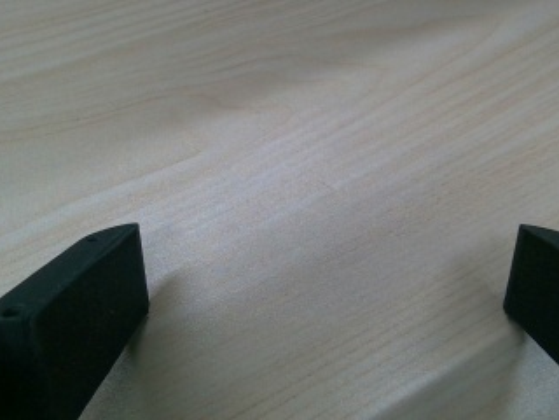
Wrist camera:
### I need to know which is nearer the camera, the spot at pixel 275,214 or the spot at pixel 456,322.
the spot at pixel 456,322

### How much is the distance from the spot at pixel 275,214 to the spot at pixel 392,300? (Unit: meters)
0.046 meters

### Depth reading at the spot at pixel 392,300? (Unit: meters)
0.113 meters

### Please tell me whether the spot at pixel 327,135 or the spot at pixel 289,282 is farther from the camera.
the spot at pixel 327,135

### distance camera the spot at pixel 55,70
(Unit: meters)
0.163 meters

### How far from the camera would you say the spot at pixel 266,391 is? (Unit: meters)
0.100 meters

